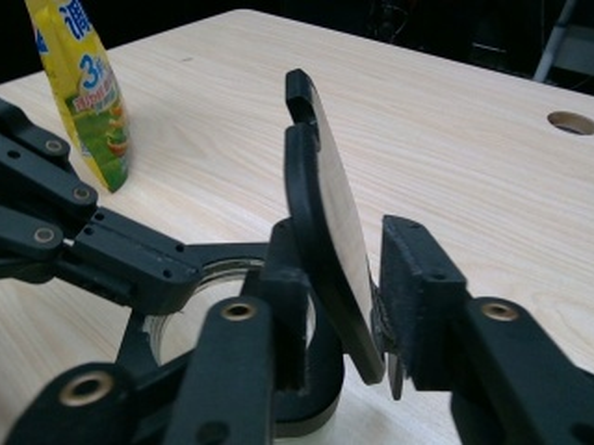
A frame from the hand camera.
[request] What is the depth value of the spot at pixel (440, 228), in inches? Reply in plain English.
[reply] The range from the camera to the spot at pixel (440, 228) is 11.5 in.
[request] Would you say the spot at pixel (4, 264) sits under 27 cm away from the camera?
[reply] yes
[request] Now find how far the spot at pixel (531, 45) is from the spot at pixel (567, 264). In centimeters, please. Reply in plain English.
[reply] Going straight from the spot at pixel (567, 264) to the spot at pixel (531, 45) covers 188.4 cm.
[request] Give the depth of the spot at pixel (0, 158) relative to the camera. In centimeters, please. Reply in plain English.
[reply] The distance between the lens and the spot at pixel (0, 158) is 12.8 cm.
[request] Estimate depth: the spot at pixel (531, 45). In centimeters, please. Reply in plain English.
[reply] Relative to the camera, the spot at pixel (531, 45) sits at a depth of 173.4 cm.
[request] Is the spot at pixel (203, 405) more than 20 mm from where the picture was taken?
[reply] yes
